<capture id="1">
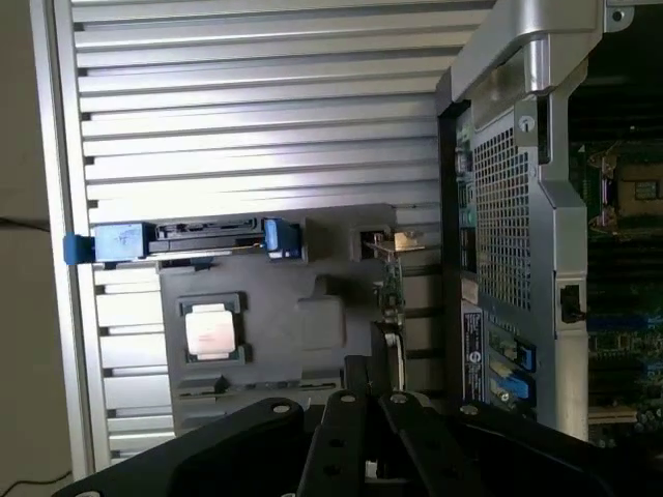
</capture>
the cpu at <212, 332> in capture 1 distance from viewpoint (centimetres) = 35.2
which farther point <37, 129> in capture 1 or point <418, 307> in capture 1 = point <37, 129> in capture 1
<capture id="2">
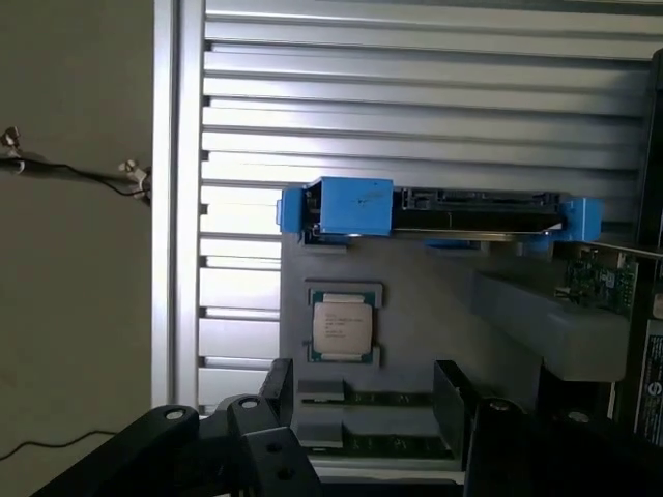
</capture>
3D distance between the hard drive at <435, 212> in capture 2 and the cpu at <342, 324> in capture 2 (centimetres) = 15.5
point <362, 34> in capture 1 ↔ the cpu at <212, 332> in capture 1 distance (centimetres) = 29.5
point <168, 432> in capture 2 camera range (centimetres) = 8.7
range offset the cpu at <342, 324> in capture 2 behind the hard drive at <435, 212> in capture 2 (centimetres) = 13.8
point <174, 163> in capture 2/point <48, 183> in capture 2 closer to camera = point <174, 163> in capture 2
